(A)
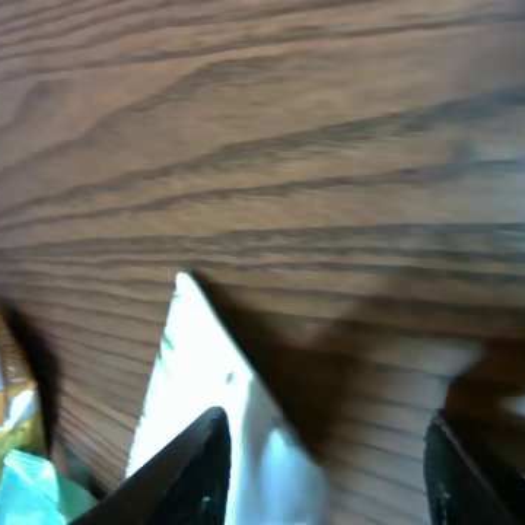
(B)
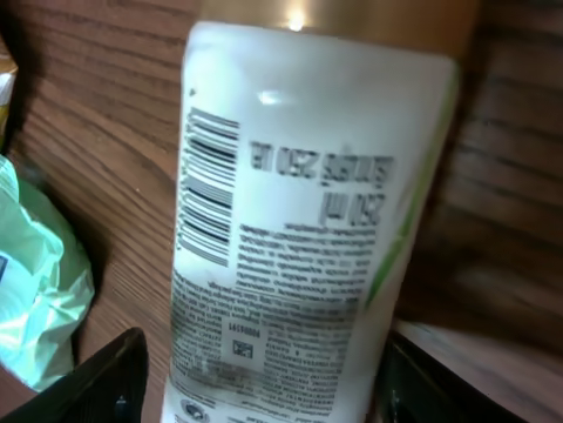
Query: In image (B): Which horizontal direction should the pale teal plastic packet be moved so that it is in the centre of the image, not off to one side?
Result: Right.
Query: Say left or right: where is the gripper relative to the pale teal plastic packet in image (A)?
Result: Right.
